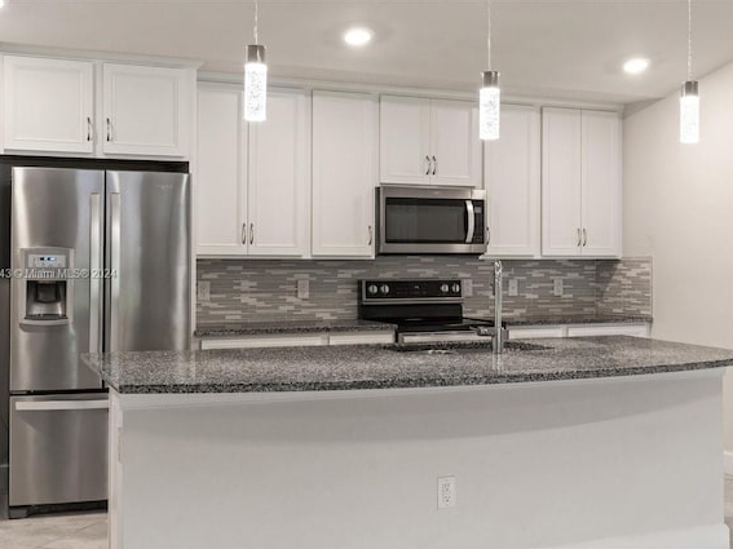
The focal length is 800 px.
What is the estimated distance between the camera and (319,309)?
5234 millimetres

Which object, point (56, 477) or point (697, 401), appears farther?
point (56, 477)

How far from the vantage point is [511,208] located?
5364mm

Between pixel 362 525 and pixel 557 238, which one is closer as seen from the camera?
pixel 362 525

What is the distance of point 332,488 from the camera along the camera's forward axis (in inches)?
111

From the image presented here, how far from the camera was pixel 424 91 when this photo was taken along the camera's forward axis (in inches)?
202

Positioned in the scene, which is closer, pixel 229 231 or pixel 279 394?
pixel 279 394

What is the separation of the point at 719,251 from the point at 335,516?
3146mm

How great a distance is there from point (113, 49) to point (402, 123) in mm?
1819

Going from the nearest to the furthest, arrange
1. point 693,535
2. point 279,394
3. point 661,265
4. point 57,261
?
point 279,394
point 693,535
point 57,261
point 661,265

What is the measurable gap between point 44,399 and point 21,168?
1.17 m

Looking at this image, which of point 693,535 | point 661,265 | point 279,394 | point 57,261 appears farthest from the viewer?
point 661,265

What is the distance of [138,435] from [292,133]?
2693 millimetres

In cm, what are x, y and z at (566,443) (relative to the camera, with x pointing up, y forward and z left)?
(-67, 314, -79)

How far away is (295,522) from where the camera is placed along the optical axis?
2781 mm

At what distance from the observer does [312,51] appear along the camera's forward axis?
14.2ft

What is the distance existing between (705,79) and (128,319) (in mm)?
3718

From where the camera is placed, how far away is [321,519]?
282 cm

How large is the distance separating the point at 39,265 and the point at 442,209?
244 cm

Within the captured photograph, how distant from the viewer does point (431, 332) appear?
187 inches

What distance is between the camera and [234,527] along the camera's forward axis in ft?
8.85

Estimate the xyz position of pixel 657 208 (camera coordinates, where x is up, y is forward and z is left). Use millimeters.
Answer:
(439, 5318, -1936)

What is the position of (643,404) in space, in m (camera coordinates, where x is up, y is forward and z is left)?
(-0.53, 3.27, -1.13)
